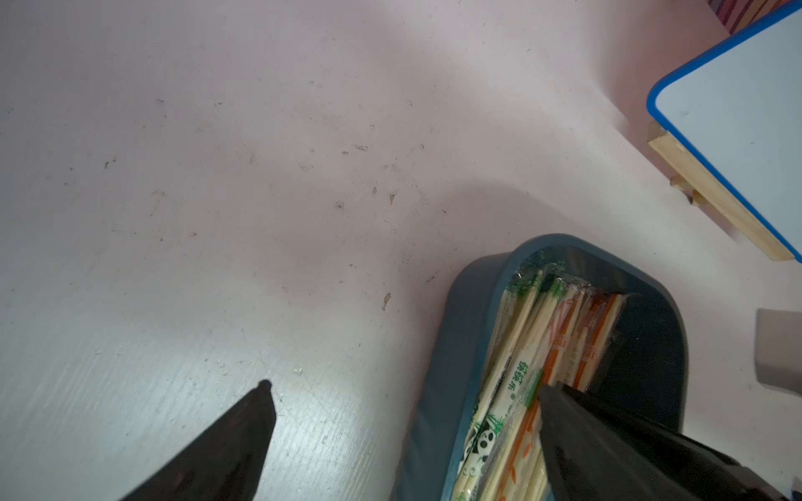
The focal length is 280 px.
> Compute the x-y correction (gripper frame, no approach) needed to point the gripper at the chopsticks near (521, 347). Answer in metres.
0.082 m right / 0.057 m down
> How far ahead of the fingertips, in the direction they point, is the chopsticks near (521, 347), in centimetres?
8.1 cm
